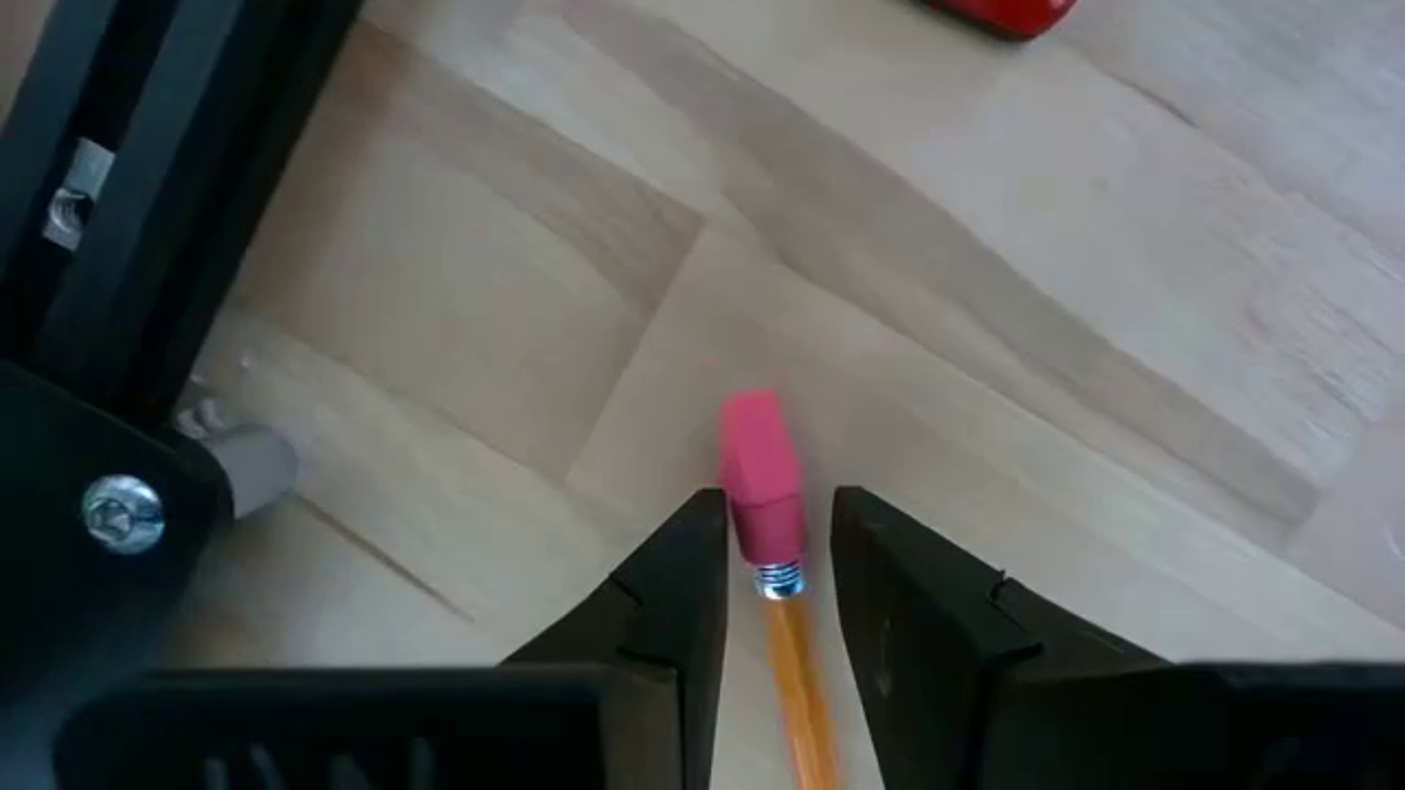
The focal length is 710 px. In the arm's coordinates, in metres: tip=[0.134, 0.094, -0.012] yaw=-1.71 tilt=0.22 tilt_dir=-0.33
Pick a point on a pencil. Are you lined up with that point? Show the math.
Pencil: pixel (773, 576)
Spot straight below the gripper: (775, 524)
Error right in the image ~ 0.000 m
Error up in the image ~ -0.008 m
Image right, in the arm's axes = (cos(yaw), sin(yaw)) = (cos(-1.71), sin(-1.71)) = (-0.139, -0.990)
Image up, in the arm's axes = (-sin(yaw), cos(yaw)) = (0.990, -0.139)
Move = error right * image right + error up * image up = 0.000 * (-0.139, -0.990) + (-0.008) * (0.990, -0.139) = (-0.008, 0.001) m
Target = tip + move = (0.134, 0.094) + (-0.008, 0.001) = (0.126, 0.095) m
Length of the move = sqrt((-0.008)**2 + 0.001**2) = 0.008 m
Lined up (within 0.02 m)? 0.008 < 0.02, so yes
